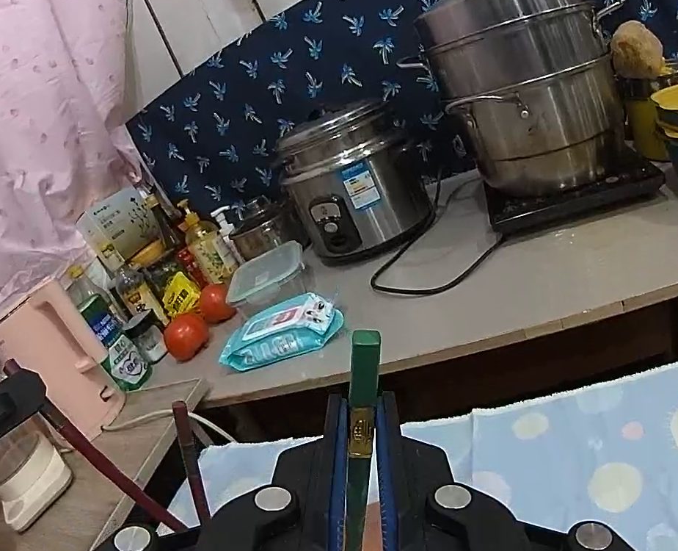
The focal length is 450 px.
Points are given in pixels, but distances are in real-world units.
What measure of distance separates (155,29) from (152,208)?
53.9cm

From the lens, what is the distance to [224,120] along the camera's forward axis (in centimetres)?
106.5

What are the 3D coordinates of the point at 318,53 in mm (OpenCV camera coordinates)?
(-49, -492, 927)

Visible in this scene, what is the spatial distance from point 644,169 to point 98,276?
3.655 ft

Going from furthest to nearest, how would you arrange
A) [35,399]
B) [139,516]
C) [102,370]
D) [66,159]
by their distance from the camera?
[66,159] > [102,370] > [139,516] > [35,399]

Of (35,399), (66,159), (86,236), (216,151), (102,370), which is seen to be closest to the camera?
(35,399)

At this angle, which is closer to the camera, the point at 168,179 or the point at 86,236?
the point at 86,236

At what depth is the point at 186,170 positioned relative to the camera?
117.1cm

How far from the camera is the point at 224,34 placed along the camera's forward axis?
3.454ft

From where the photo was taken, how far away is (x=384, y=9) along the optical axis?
84.4 centimetres

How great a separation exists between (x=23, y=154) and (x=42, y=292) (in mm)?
498

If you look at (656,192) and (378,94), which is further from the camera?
(378,94)

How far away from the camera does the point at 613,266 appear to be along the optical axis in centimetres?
47.2

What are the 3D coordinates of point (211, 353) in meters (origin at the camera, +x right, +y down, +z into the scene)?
(-0.223, 0.135, 0.767)

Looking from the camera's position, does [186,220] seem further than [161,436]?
Yes

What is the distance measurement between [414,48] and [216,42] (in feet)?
1.772

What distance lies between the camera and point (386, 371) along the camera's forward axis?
1.719ft

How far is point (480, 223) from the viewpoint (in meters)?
0.746

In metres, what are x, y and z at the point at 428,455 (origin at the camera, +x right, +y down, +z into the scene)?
(0.019, 0.038, 0.090)

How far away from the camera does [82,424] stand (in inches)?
23.76

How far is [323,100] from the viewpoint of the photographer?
98.3 centimetres

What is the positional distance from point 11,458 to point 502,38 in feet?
2.970

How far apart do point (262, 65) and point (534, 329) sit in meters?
0.843
